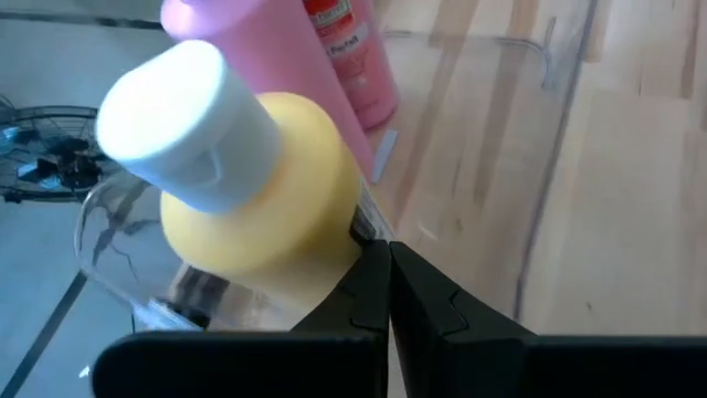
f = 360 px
(1) What's nearer the camera in this picture, point 152,17 or point 579,95?
Options: point 579,95 | point 152,17
Solution: point 579,95
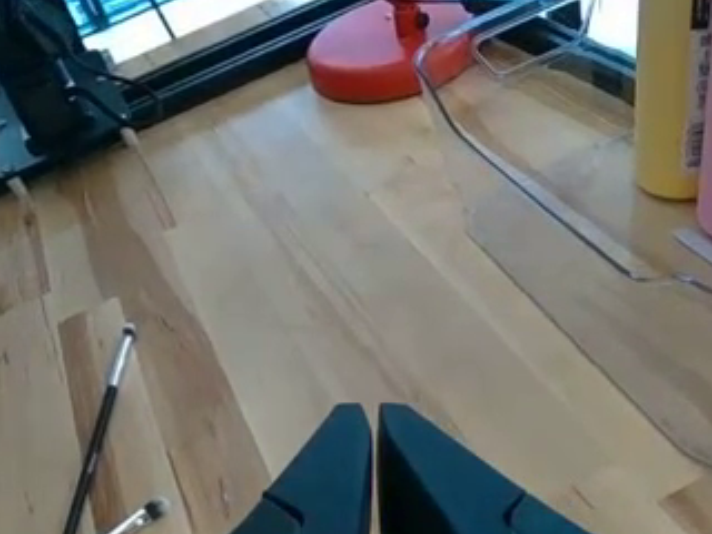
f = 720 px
(2) What's nearer the camera in this picture, point 303,52 or point 392,392?
Options: point 392,392 | point 303,52
Solution: point 392,392
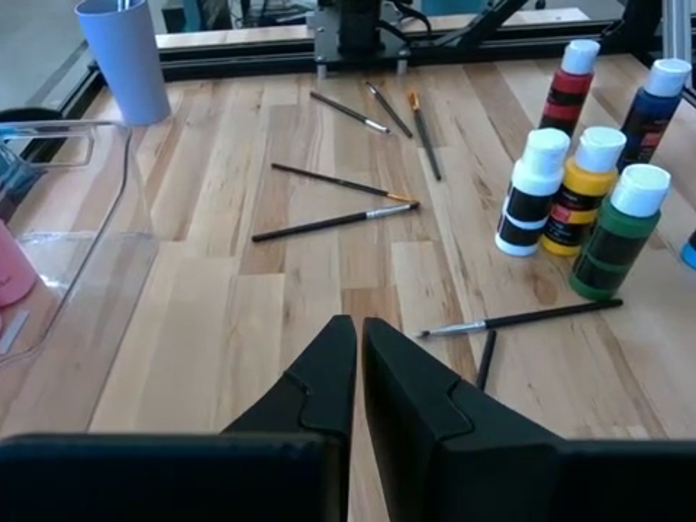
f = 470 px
(3) What's nearer the camera in this picture, point 263,263 or point 622,431?
Options: point 263,263 | point 622,431
Solution: point 622,431
